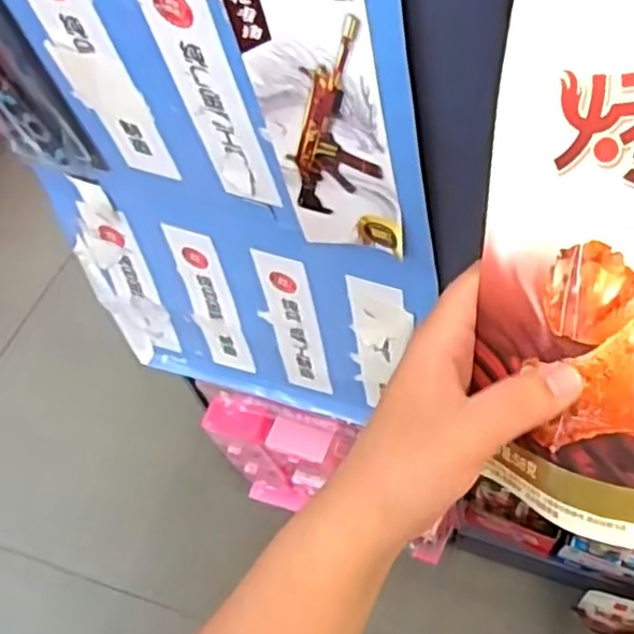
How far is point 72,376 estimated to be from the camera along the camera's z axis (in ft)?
5.89

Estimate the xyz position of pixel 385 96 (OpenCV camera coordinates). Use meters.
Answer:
(0.038, -0.120, 0.394)

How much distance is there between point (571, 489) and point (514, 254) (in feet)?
0.50

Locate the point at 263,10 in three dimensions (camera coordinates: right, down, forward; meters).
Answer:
(-0.025, -0.158, 0.383)

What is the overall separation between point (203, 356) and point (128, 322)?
0.283 feet

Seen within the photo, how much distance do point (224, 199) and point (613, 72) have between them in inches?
14.66

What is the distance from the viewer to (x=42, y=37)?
0.50m

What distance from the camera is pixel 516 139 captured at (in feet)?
0.90

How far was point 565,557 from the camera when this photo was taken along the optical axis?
43.05 inches

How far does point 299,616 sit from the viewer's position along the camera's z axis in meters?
0.30

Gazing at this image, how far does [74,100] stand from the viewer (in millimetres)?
550

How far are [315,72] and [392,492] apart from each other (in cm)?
23.7

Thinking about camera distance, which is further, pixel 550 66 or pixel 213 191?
pixel 213 191

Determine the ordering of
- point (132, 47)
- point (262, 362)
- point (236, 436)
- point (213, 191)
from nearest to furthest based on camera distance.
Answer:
point (132, 47) → point (213, 191) → point (262, 362) → point (236, 436)

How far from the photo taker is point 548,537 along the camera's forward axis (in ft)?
3.61

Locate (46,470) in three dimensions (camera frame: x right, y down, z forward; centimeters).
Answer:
(-54.3, 31.5, 164.7)

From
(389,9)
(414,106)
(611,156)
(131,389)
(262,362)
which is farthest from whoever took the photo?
(131,389)

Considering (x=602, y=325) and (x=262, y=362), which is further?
(x=262, y=362)

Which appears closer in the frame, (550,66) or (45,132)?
(550,66)

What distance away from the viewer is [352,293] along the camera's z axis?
0.60 metres

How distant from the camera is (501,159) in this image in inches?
11.02

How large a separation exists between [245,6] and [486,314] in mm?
207

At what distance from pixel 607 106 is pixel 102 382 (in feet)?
5.61
